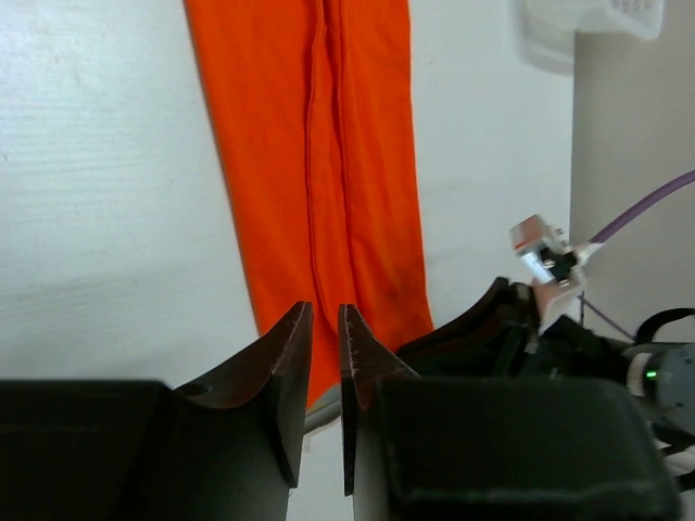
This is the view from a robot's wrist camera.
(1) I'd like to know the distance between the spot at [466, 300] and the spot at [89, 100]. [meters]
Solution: 0.447
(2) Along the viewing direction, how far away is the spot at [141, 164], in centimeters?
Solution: 26.1
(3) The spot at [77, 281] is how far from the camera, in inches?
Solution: 9.6
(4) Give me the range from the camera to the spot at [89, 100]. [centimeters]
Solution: 23.9
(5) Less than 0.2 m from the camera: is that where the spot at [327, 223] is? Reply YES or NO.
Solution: NO.
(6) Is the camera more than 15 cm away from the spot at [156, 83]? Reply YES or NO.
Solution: YES.
